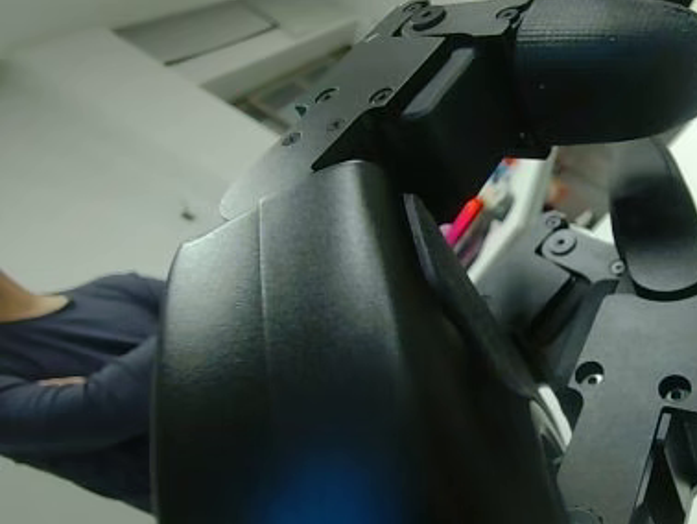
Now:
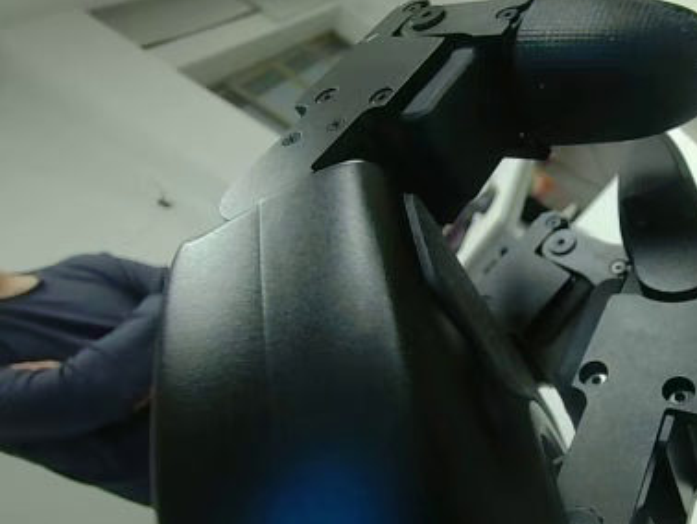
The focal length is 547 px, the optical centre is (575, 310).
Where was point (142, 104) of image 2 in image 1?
[166, 119]
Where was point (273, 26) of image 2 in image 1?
[291, 41]
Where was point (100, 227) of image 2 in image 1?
[126, 241]
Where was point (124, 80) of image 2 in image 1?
[148, 96]
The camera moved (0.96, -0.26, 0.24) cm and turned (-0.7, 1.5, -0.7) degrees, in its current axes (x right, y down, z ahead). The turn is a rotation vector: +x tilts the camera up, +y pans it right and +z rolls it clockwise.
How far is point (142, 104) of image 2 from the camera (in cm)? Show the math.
Same point in image 1: (166, 119)
Lens distortion: small
Corrected for the turn = (166, 119) rotated by (0.7, -1.5, 0.7) degrees = (144, 102)
Parallax in x = 144 - 142 = 2 px, too small to triangulate
Depth by eye ≈ 244.8 cm
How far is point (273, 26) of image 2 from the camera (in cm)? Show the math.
Same point in image 1: (291, 41)
Lens distortion: small
Corrected for the turn = (291, 41) rotated by (0.7, -1.5, 0.7) degrees = (274, 25)
Parallax in x = 274 - 273 = 1 px, too small to triangulate
Depth by eye ≈ 336.3 cm
